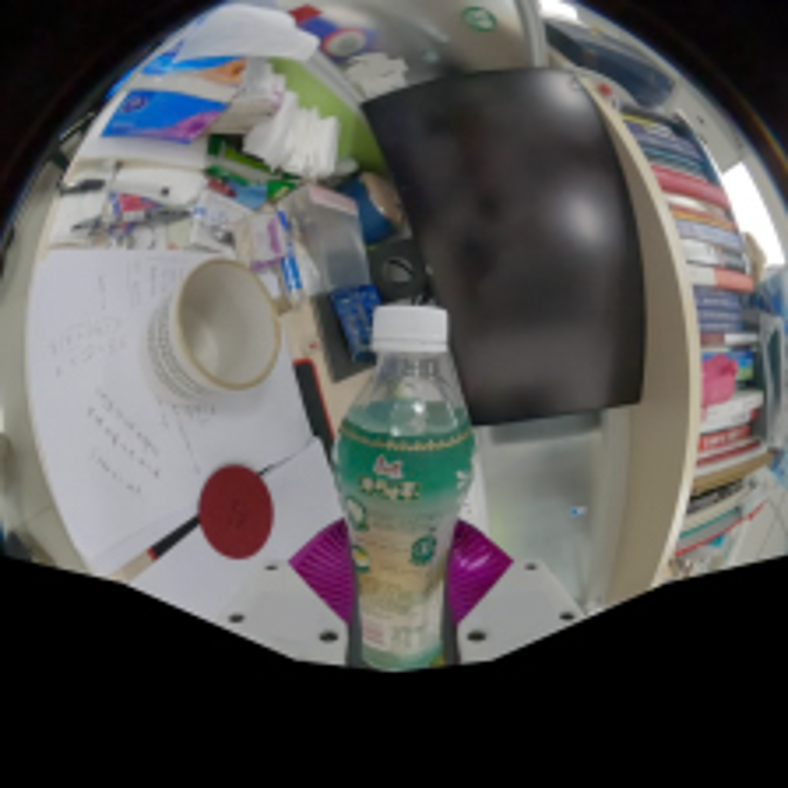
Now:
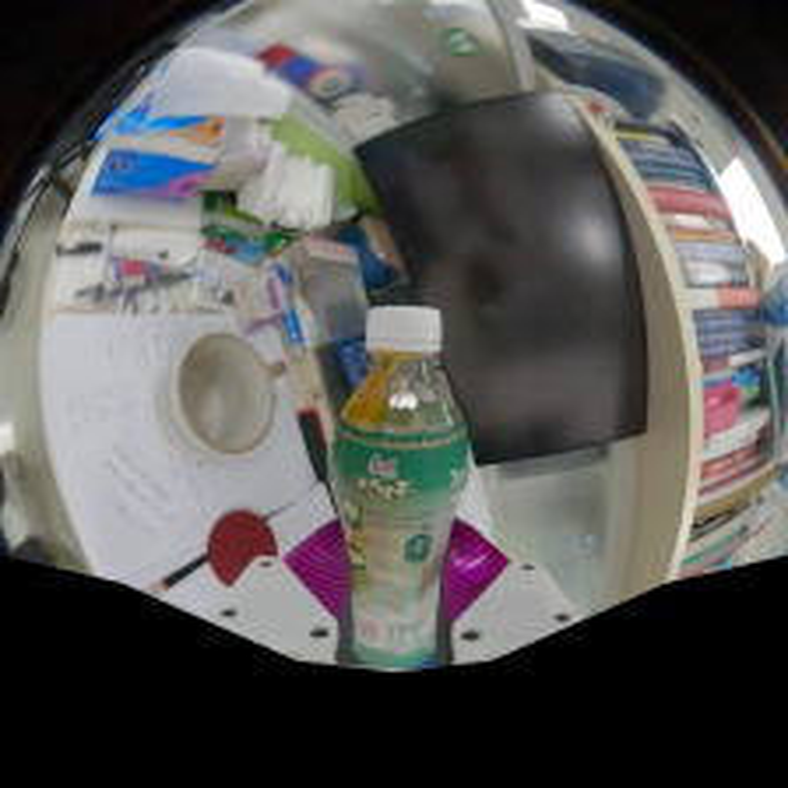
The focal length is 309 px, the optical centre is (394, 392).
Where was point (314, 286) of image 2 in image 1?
[315, 233]
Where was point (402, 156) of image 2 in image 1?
[413, 113]
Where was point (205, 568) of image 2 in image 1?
[196, 533]
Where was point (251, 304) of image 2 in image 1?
[251, 245]
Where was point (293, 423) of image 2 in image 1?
[290, 373]
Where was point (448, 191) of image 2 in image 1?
[457, 149]
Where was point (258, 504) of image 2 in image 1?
[254, 458]
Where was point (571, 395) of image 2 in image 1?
[570, 356]
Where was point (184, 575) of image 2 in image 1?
[173, 542]
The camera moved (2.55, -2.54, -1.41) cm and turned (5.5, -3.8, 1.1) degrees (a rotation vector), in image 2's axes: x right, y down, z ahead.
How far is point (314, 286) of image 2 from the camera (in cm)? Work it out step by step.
In image 1: (315, 233)
Lens distortion: too large to triangulate
Estimated depth ≈ 37.3 cm
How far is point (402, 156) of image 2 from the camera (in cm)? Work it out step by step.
In image 1: (413, 113)
Lens distortion: too large to triangulate
Estimated depth ≈ 31.8 cm
